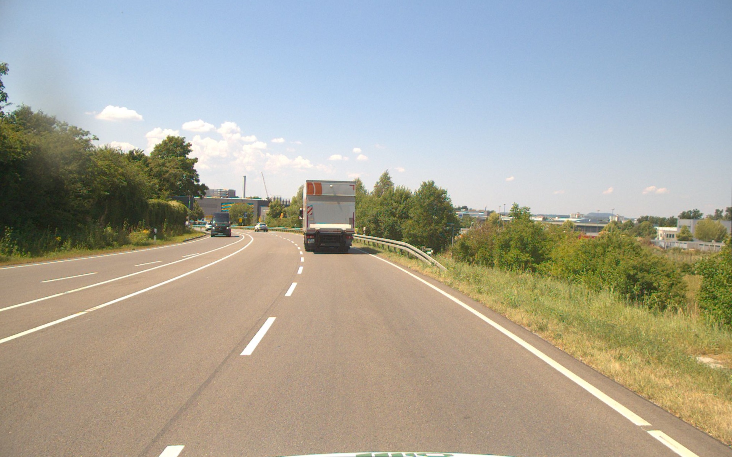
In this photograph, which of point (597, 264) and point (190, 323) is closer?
point (190, 323)

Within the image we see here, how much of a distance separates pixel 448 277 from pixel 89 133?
2984 centimetres

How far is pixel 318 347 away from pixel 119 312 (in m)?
4.72

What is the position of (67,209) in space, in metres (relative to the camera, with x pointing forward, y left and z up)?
(33.80, 16.73, 0.82)

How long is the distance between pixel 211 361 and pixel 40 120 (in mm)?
36089

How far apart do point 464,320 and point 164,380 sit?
5460mm

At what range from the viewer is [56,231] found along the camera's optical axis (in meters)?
33.9

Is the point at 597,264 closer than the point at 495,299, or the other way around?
the point at 495,299

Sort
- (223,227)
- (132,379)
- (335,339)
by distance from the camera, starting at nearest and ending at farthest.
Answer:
(132,379) < (335,339) < (223,227)

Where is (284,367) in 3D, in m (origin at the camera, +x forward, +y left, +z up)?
(6.74, 0.95, -1.49)

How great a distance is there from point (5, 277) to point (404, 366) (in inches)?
587

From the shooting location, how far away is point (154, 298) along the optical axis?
12866mm

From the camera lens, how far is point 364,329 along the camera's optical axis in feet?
30.0

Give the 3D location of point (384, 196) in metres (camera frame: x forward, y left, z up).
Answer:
(78.45, -1.55, 3.42)

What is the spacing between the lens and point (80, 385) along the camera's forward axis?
587cm

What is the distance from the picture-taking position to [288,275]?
18777mm

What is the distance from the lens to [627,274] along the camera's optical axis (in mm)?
28611

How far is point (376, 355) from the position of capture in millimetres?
7429

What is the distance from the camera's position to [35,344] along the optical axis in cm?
764

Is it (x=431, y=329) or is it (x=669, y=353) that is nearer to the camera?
(x=669, y=353)

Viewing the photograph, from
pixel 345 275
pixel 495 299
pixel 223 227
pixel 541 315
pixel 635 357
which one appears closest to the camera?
pixel 635 357

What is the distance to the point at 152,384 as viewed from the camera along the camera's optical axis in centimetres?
595

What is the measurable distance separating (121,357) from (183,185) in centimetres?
7568
